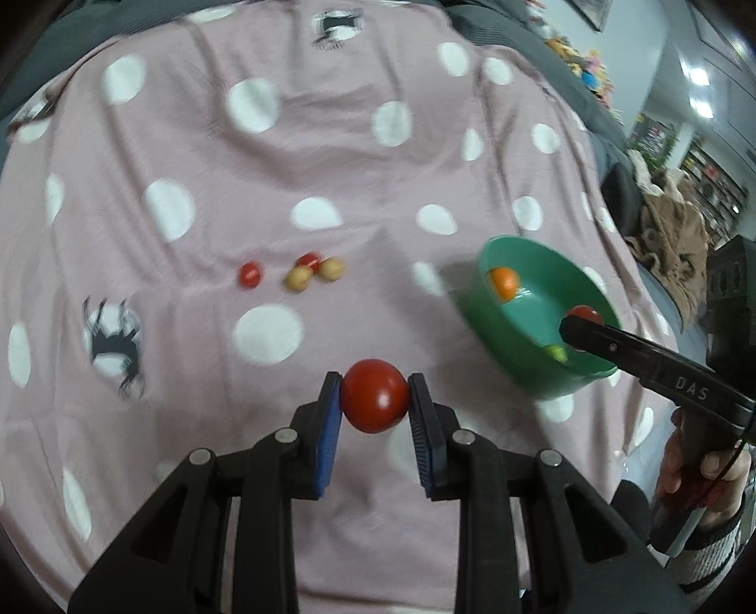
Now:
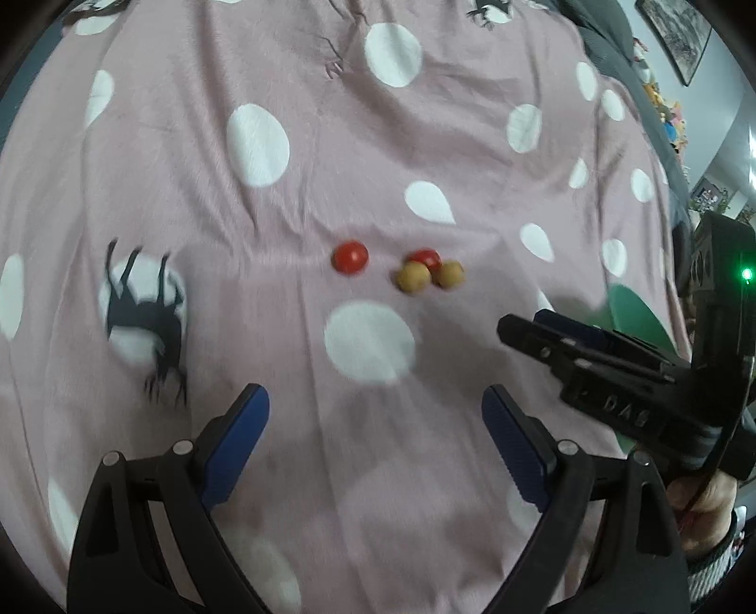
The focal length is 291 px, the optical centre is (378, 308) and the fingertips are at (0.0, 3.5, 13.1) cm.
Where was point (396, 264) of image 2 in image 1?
[286, 271]
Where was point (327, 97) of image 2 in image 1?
[212, 156]
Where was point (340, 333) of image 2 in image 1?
[246, 332]
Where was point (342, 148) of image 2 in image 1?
[232, 192]
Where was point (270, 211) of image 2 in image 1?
[186, 256]
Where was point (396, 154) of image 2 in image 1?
[279, 183]
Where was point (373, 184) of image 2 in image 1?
[262, 213]
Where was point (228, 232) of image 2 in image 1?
[159, 277]
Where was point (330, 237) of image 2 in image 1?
[233, 263]
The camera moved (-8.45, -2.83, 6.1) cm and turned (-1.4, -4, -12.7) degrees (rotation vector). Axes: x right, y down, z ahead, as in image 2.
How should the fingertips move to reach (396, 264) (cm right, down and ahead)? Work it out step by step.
In image 1: (286, 271)
Lens distortion: small
Corrected for the turn = (286, 271) rotated by (1.4, 4, 12.7) degrees = (318, 248)
Shift in x = 318 - 396 = -78 px
Pixels from centre = 318 - 378 = -60 px
Depth = (focal length × move right - pixels from centre × move ahead) / shift = (291 × (-8.45) - (-60) × 6.1) / (-78) = (-2458.95 - (-366)) / (-78) = -2092.95 / (-78) = 26.8 cm
Right of the camera ≈ 1.7 cm
Down from the camera ≈ -4.2 cm
From the fingertips = (right, down, depth) - fingertips = (1.7, -4.2, 26.8) - (0.0, 3.5, 13.1) = (1.7, -7.7, 13.7) cm
Would the fingertips close on that exact spot? no
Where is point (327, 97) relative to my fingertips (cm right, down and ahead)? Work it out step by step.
In image 1: (212, 156)
Lens distortion: too large to triangulate
Estimated depth ≈ 21.6 cm
Right of the camera ≈ -4.7 cm
Down from the camera ≈ -19.9 cm
From the fingertips = (right, down, depth) - fingertips = (-4.7, -19.9, 21.6) - (0.0, 3.5, 13.1) = (-4.7, -23.4, 8.5) cm
Would the fingertips close on that exact spot? no
